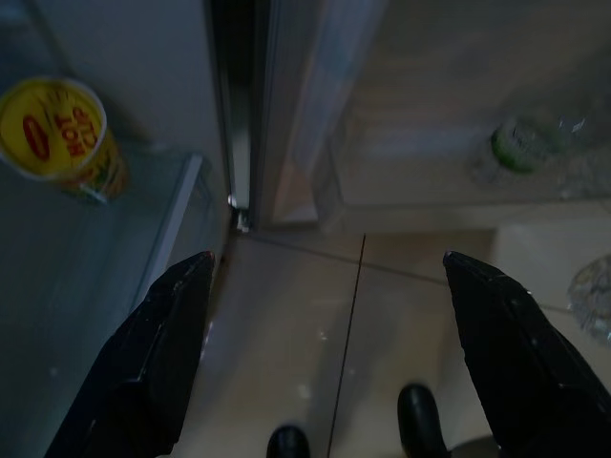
1. How far away from the viewer does the spot at <344, 443> sit? (in inches)
24.5
2. Give me the depth of the spot at <472, 358>. (in inches)
3.7
3. What's the range from the camera to the spot at <253, 233>? (in inches)
28.0
4. does the spot at <452, 423> exceed 10 in in distance from the camera
yes
5. At what distance from the camera does the spot at <413, 398> appear? (in inches)
25.7
6. Say the depth of the spot at <351, 395>. (in inches)
25.6
7. Find the depth of the spot at <395, 444>. (in inches)
24.9
